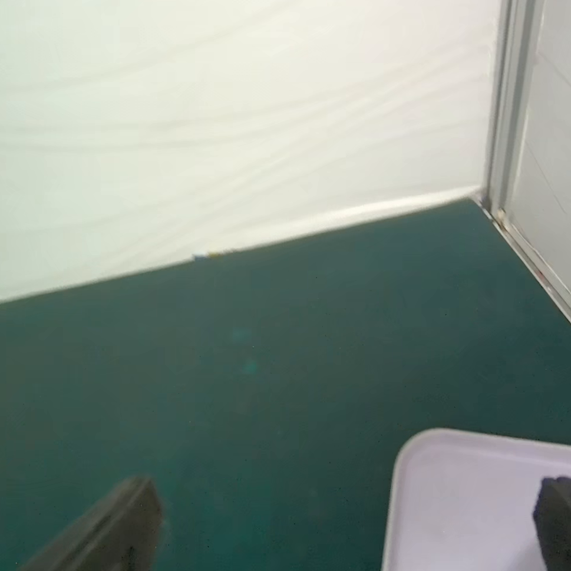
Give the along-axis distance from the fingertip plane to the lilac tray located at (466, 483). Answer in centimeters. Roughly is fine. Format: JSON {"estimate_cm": 13}
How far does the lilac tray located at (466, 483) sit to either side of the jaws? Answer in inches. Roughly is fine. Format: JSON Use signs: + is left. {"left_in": -3}
